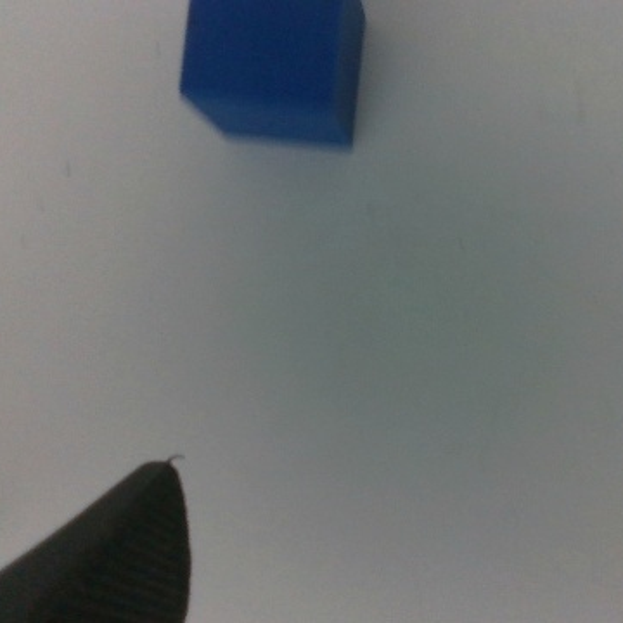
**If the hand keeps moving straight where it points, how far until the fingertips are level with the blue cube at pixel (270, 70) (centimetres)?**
Estimated 15.8 cm.

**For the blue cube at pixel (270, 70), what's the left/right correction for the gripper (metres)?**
Maybe 0.044 m to the left.

